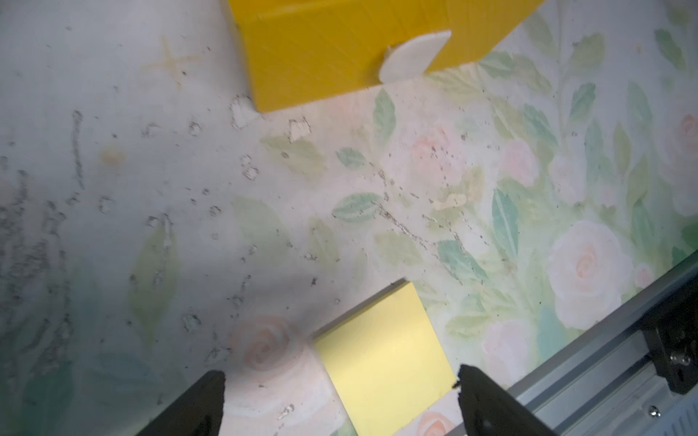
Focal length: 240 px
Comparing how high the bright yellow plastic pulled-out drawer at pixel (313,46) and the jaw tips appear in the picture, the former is higher.
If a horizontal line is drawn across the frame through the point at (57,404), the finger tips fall above it.
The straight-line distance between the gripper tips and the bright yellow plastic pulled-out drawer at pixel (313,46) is 13.6 cm.
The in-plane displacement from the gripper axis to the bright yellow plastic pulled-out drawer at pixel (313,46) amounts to 1.3 cm left and 11.0 cm up.
